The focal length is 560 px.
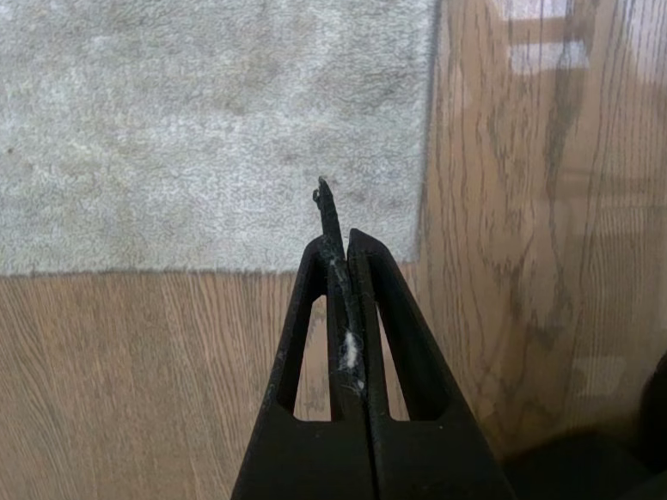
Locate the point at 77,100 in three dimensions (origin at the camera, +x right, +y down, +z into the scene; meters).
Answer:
(-0.199, -0.116, 0.428)

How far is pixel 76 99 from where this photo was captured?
16.83 inches

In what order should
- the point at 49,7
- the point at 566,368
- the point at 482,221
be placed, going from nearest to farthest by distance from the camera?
the point at 49,7 → the point at 482,221 → the point at 566,368

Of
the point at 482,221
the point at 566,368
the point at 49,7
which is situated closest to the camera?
the point at 49,7

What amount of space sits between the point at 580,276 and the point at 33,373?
1.714 feet

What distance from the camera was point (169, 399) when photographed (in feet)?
1.770

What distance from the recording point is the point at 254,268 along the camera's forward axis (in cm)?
46.9

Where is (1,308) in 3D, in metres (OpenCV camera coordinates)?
(-0.311, 0.055, 0.501)

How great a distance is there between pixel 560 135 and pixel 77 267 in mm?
420

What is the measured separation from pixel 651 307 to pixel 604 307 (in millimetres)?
43

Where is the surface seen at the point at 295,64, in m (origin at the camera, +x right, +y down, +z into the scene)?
(-0.029, -0.138, 0.421)

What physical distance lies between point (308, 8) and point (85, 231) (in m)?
0.255

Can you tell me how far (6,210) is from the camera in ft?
1.503

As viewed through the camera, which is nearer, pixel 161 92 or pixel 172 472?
pixel 161 92

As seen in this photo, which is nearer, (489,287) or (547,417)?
(489,287)

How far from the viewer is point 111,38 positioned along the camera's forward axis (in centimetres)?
41.3

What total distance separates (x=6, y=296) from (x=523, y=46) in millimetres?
490

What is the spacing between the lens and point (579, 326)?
52.6cm

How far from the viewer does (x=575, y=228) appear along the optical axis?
1.609 feet

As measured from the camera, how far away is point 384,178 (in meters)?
0.450

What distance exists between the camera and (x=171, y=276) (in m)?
0.491

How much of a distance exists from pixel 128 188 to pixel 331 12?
0.687 feet

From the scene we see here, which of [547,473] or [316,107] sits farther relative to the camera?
[547,473]
